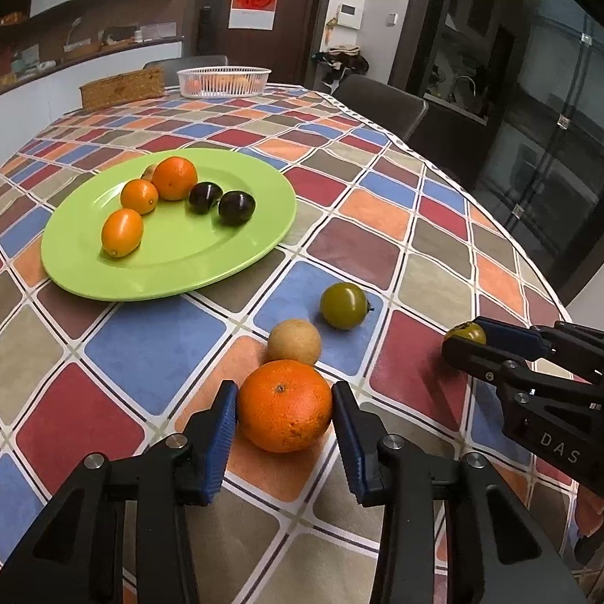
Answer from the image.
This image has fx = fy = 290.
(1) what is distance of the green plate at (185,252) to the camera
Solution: around 18.9 centimeters
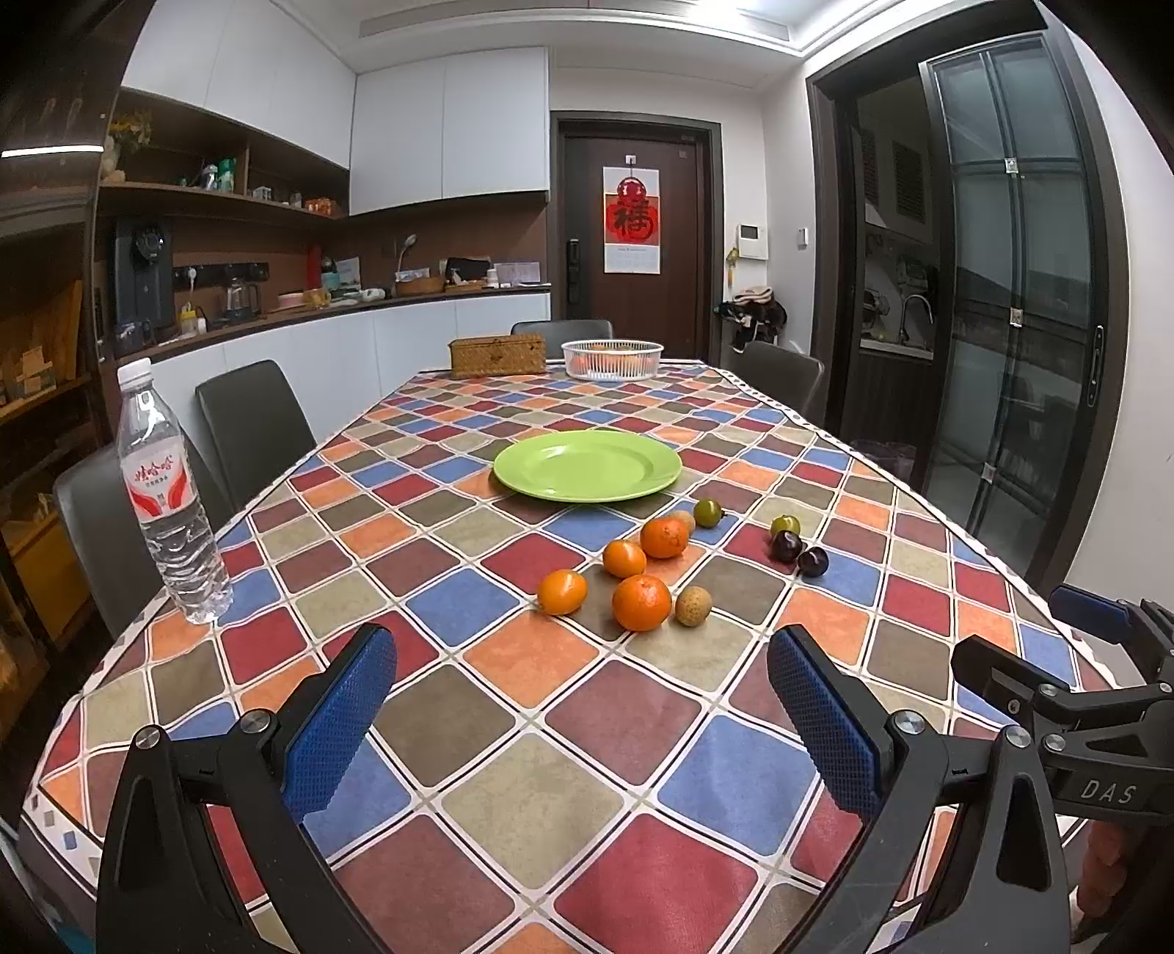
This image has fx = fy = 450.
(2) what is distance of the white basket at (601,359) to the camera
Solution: around 103.1 centimeters
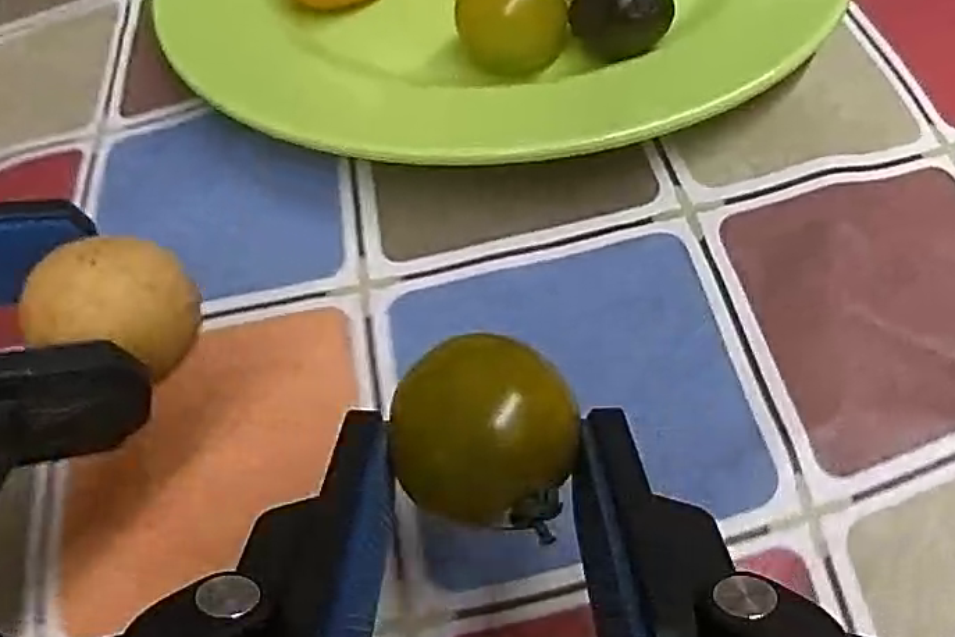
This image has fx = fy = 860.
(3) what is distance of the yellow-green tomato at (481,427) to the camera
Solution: around 11.2 centimeters
